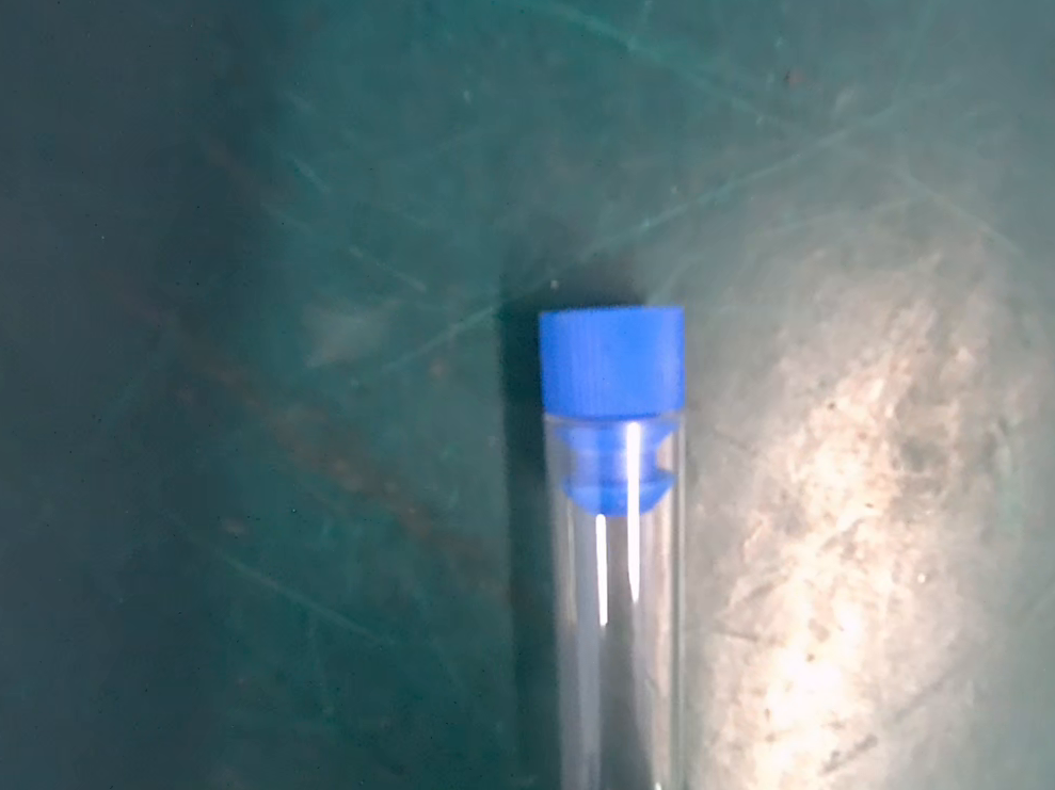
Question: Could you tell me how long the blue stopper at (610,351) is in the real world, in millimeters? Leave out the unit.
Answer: 15

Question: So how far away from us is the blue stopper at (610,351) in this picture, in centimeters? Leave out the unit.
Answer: 7.2

